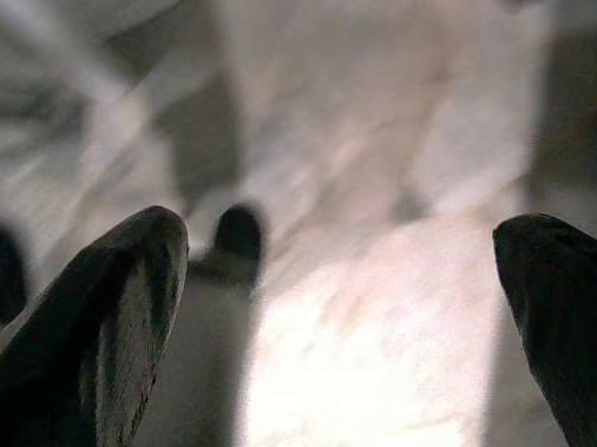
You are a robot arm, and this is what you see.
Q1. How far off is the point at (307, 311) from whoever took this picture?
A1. 62.5 cm, roughly.

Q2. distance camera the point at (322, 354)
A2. Roughly 63.2 cm.

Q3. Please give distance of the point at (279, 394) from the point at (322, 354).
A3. I'd say 7.7 cm.

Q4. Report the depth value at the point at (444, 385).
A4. It's roughly 64.1 cm from the lens.

